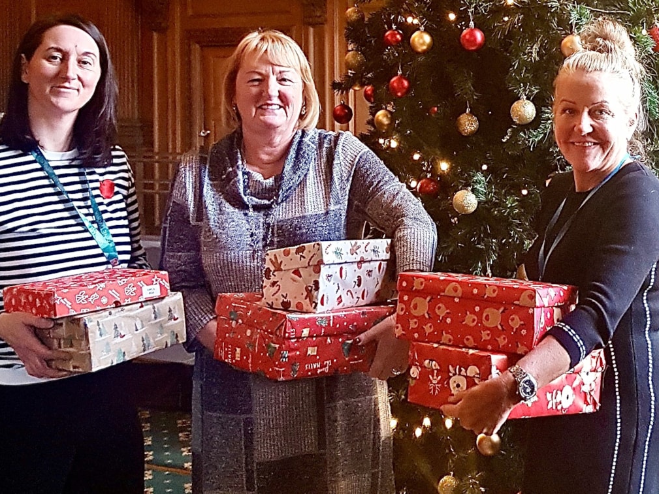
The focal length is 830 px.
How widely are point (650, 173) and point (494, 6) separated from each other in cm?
93

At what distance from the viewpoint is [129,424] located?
5.51 ft

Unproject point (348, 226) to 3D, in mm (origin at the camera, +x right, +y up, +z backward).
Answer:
(38, 43, -1696)

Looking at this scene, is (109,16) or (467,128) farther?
(109,16)

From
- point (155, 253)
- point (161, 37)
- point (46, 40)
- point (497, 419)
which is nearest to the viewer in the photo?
point (497, 419)

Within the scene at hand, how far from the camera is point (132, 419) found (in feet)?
5.55

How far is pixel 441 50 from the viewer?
2.26 meters

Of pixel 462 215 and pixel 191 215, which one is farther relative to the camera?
pixel 462 215

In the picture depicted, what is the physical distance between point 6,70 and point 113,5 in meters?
1.05

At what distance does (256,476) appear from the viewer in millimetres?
1674

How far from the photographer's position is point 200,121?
6.06 meters

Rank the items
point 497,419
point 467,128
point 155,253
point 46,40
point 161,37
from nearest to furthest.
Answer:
point 497,419 → point 46,40 → point 467,128 → point 155,253 → point 161,37

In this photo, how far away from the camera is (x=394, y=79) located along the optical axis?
2.26 metres

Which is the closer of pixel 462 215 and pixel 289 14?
pixel 462 215

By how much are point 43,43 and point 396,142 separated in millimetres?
1051

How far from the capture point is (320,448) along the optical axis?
168cm

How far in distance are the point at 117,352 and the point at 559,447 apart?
784mm

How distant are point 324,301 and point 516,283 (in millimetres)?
355

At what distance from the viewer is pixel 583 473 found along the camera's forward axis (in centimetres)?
134

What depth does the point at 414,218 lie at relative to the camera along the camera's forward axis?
1.61 metres

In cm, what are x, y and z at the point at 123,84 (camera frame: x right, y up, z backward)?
(-154, 121, -613)

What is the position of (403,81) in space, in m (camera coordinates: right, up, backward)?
(0.20, 0.45, -2.25)

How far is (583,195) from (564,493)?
49 cm
